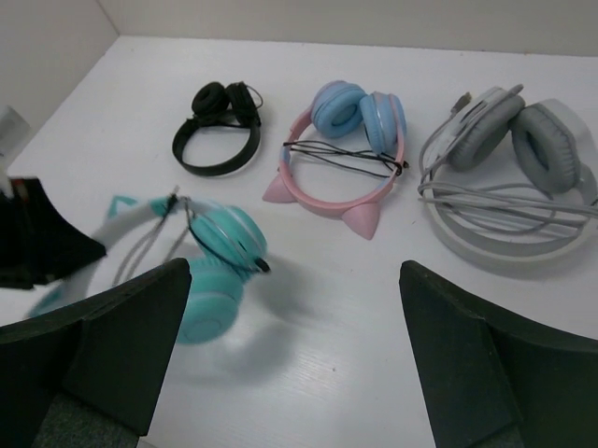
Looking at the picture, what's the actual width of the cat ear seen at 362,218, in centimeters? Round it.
4
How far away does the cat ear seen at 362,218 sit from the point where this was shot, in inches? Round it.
19
